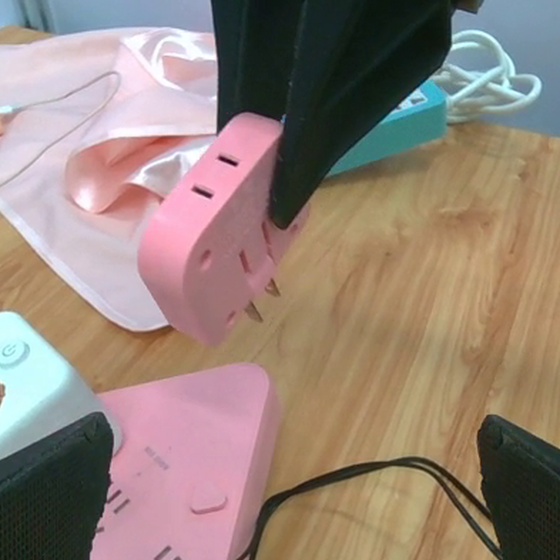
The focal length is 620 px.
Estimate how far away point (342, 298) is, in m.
0.399
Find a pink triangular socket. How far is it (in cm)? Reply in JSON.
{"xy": [198, 419], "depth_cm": 27.7}
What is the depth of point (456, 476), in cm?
30.8
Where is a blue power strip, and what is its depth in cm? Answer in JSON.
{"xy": [412, 124], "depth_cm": 47.1}
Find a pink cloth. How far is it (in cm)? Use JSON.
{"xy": [77, 205], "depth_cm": 45.9}
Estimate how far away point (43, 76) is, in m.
0.607
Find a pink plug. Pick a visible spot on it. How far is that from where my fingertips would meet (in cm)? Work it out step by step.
Where the fingertips would meet: pixel (292, 424), depth: about 14.9 cm
Pink plug: pixel (211, 250), depth: about 17.2 cm
Ahead = object depth - fingertip depth = 17.2 - 14.9 = 2.3 cm
Right of the fingertips: about -2.3 cm
Down from the fingertips: about -4.6 cm
Distance = sqrt(ahead^2 + right^2 + down^2) = sqrt(2.3^2 + (-2.3)^2 + (-4.6)^2) = 5.6 cm
